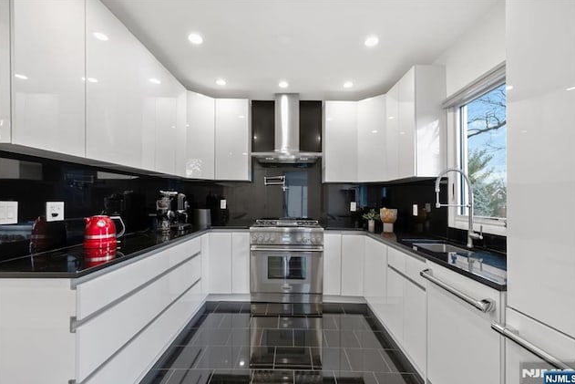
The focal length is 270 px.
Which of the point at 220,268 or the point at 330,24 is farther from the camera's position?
the point at 220,268

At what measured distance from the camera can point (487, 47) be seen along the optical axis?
190 centimetres

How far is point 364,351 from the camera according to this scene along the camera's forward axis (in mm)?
2138

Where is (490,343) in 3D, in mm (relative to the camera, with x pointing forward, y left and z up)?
(1096, -821, -611)

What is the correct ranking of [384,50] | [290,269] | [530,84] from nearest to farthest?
1. [530,84]
2. [384,50]
3. [290,269]

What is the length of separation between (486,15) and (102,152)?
2.72 m

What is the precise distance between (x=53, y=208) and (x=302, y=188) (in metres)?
2.59

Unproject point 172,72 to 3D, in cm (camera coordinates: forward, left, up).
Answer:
(287, 122, 127)

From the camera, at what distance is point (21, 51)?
3.83 ft

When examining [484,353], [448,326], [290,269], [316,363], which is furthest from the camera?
[290,269]

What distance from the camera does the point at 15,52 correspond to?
45.2 inches

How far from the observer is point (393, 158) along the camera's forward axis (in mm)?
2815

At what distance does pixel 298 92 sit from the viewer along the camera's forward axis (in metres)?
3.31

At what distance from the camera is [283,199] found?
3631mm

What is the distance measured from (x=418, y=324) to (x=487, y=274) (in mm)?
759

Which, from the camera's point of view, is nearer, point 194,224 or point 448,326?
point 448,326

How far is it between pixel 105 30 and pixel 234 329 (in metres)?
2.48

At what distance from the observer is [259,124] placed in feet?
11.7

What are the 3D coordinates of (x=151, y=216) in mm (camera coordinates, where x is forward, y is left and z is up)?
(2875, 1450, -262)

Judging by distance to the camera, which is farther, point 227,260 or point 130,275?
point 227,260

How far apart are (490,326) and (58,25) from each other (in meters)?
2.42

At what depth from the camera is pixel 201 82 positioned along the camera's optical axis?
3.08 m

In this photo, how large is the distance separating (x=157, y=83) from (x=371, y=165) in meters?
2.37
